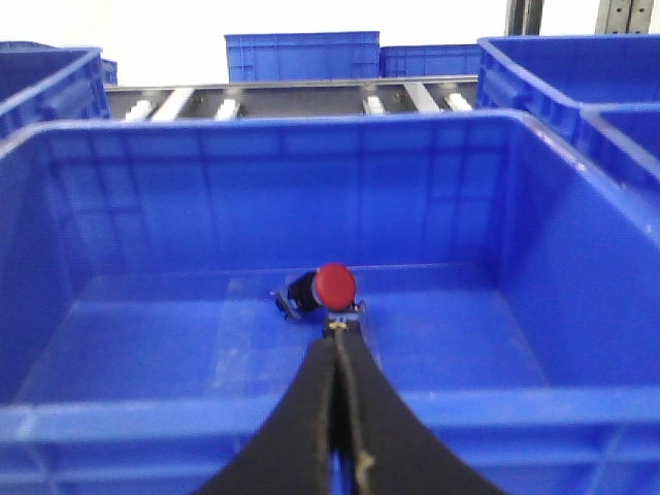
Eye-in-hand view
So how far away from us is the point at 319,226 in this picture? Maybe 48.3 cm.
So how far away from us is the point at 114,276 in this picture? Maybe 50.5 cm.
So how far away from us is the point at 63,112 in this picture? Maybe 57.3 cm.
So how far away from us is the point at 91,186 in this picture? Maybe 45.5 cm.
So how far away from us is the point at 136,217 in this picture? Maybe 47.3 cm.
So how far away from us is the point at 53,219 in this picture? Maybe 44.3 cm.
